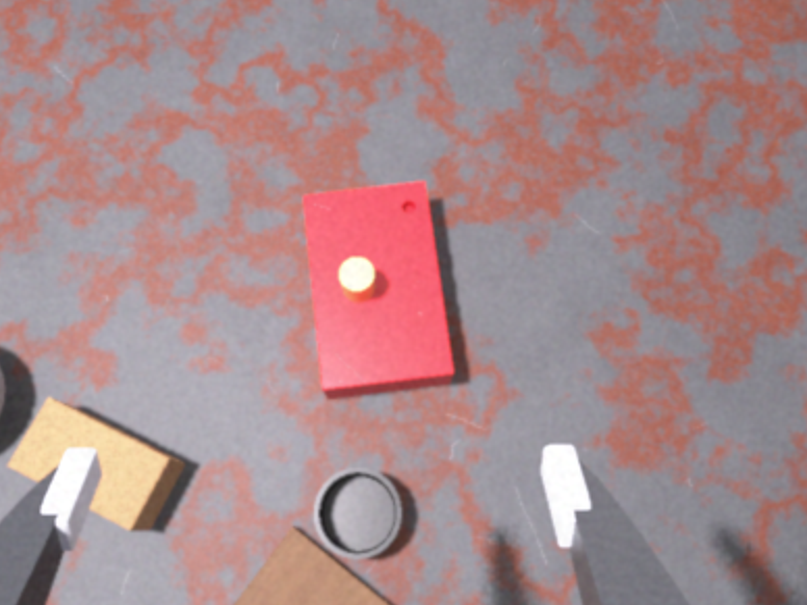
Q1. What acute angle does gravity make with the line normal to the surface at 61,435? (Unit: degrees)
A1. 0

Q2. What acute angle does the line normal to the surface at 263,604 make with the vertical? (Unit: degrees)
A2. 0

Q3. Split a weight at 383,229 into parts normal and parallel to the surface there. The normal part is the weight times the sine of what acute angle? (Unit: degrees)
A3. 90

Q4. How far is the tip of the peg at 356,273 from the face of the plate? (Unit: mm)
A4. 26

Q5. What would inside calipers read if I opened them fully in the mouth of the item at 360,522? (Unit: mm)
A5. 42

